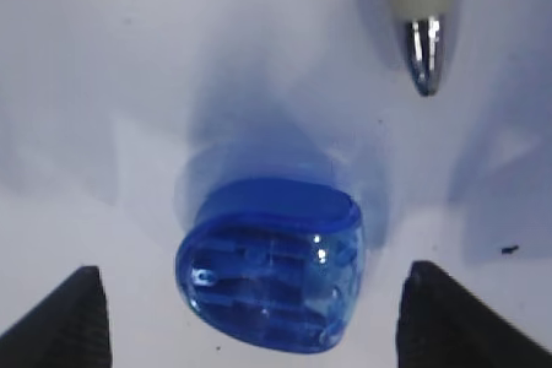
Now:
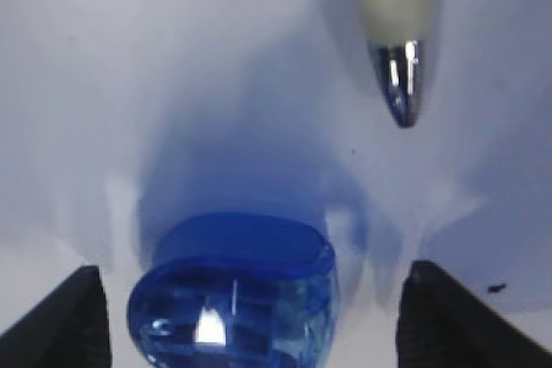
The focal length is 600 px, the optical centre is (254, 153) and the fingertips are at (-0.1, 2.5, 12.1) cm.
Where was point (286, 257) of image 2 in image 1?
[318, 215]
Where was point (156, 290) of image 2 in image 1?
[202, 243]
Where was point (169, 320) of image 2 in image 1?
[213, 272]
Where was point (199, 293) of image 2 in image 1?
[239, 247]
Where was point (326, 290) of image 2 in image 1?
[354, 245]
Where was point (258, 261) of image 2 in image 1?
[292, 218]
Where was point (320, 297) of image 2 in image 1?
[348, 252]
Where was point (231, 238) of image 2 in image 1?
[268, 200]
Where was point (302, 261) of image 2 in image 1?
[332, 219]
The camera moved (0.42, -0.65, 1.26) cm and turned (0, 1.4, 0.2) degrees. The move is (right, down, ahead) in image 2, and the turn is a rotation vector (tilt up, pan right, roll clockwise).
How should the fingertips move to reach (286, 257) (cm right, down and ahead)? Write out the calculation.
Same point in image 1: (318, 215)
Lens distortion: small
With the camera's turn undone = (318, 215) rotated by (0, -1.4, -0.2) degrees = (303, 215)
Shift in y = 215 - 257 = -42 px
Pixels from centre = 215 - 153 = 62 px
Depth = (focal length * move down - pixels from centre * move ahead) / shift = (600 * (-0.65) - 62 * 1.26) / (-42) = (-390 - 78.12) / (-42) = -468.12 / (-42) = 11.1 cm
Right of the camera = (x - centre x) * depth / focal length = (286 - 254) * 11.1 / 600 = 0.6 cm
Down from the camera = (y - centre y) * depth / focal length = (257 - 153) * 11.1 / 600 = 1.9 cm
Offset = (right, down, depth) - fingertips = (0.6, 1.9, 11.1) - (-0.1, 2.5, 12.1) = (0.7, -0.6, -1.0) cm
Between the fingers? yes
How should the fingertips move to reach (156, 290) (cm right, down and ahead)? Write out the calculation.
Same point in image 1: (202, 243)
Lens distortion: small
With the camera's turn undone = (202, 243) rotated by (0, -1.4, -0.2) degrees = (188, 243)
Shift in y = 243 - 290 = -47 px
Pixels from centre = 243 - 153 = 90 px
Depth = (focal length * move down - pixels from centre * move ahead) / shift = (600 * (-0.65) - 90 * 1.26) / (-47) = (-390 - 113.4) / (-47) = -503.4 / (-47) = 10.7 cm
Right of the camera = (x - centre x) * depth / focal length = (156 - 254) * 10.7 / 600 = -1.7 cm
Down from the camera = (y - centre y) * depth / focal length = (290 - 153) * 10.7 / 600 = 2.4 cm
Offset = (right, down, depth) - fingertips = (-1.7, 2.4, 10.7) - (-0.1, 2.5, 12.1) = (-1.6, -0.1, -1.4) cm
Between the fingers? yes
